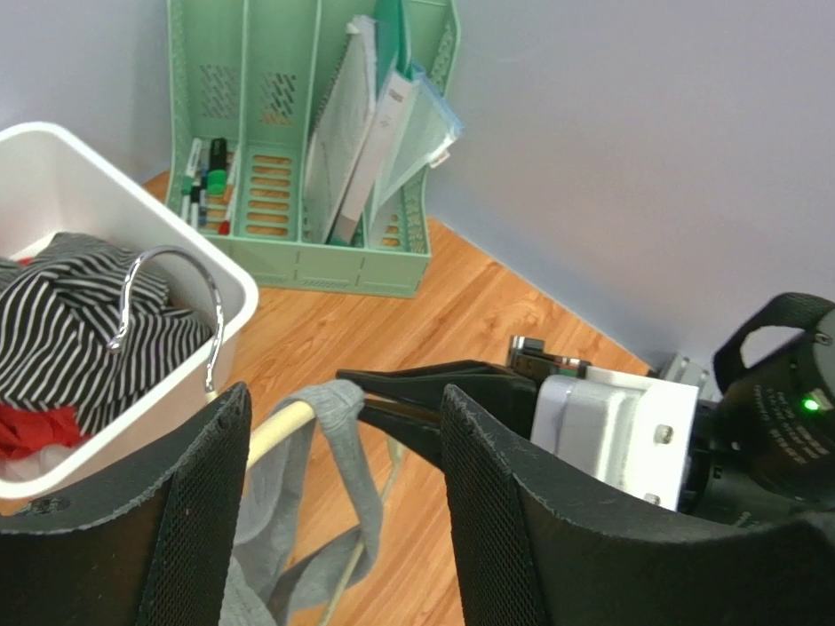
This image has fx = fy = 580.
Q: Please report the distance between the lens and the striped fabric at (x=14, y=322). Give it in millimetres.
A: About 466 mm.
Q: Do you need to move left to be aligned with the striped fabric? Yes or no?
A: Yes.
